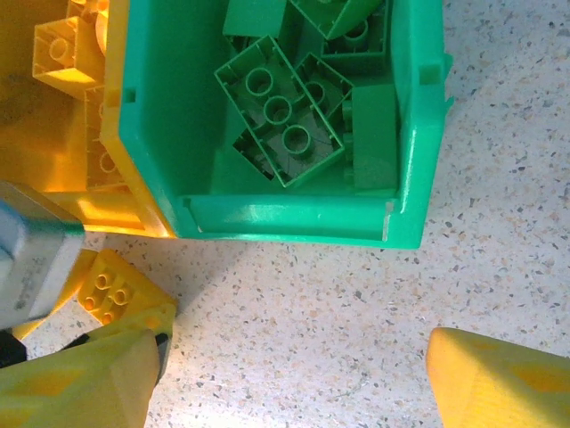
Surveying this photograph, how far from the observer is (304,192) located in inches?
7.59

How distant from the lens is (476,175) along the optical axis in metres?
0.176

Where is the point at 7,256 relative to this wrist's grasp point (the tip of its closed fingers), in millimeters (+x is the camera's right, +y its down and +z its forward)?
(-88, -23, 14)

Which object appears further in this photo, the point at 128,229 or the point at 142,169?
the point at 128,229

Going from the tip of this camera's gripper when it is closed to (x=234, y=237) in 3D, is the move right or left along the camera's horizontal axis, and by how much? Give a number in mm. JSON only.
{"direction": "left", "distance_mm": 26}

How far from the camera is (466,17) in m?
0.182

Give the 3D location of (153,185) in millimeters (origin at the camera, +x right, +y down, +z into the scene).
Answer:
(-59, -14, 156)

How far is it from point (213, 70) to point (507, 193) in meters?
0.171

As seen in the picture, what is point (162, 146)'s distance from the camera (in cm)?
15.4

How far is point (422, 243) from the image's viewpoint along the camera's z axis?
180mm

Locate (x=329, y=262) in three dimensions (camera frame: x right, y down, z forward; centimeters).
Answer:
(2.4, 2.5, 19.3)

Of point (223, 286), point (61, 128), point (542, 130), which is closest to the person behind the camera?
point (542, 130)

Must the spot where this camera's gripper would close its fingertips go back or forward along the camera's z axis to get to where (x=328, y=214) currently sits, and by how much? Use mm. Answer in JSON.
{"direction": "forward", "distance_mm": 56}

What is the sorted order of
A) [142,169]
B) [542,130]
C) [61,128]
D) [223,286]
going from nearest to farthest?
[142,169]
[542,130]
[223,286]
[61,128]

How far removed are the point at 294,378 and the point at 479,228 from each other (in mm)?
127

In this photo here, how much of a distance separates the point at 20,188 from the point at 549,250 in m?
0.228

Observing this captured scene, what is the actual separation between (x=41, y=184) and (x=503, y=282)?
0.919 feet

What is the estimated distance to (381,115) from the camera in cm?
15.7

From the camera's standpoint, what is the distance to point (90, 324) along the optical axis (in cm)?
23.4

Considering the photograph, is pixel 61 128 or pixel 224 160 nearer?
pixel 224 160

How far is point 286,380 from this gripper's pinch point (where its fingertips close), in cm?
11.7

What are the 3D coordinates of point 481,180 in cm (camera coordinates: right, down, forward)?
(9.8, -1.9, 17.5)

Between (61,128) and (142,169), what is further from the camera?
(61,128)

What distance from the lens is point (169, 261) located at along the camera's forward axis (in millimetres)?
221

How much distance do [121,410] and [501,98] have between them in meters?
0.203

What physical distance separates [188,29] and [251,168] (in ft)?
0.256

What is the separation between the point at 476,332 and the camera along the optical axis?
0.171 metres
